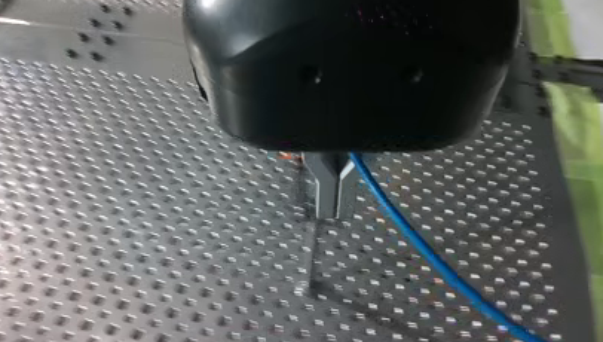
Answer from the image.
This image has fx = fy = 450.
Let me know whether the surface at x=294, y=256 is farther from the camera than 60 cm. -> No.
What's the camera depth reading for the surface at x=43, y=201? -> 40.4 cm.
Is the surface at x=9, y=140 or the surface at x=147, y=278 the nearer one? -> The surface at x=147, y=278.
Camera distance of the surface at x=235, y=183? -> 42.1 cm.
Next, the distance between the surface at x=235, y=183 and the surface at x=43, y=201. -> 16.9 cm.
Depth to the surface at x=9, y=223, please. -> 39.0 cm.
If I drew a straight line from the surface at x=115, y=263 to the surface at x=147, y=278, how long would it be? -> 3.2 cm.
